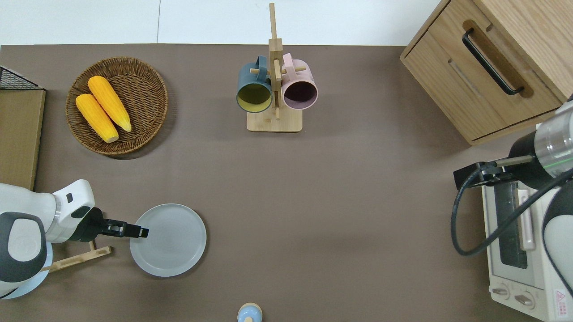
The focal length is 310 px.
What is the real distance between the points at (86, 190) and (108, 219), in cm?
11.4
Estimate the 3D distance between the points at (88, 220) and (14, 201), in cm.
13.6
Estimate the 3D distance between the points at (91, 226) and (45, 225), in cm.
8.7
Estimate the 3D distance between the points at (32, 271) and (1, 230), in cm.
7.8
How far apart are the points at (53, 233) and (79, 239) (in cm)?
6.4
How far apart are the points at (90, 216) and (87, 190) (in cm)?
6.9
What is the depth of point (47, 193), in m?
0.57
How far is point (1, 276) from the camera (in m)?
0.44
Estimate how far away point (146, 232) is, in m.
0.73
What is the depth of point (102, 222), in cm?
64.4
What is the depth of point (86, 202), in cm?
56.9
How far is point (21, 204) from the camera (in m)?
0.51
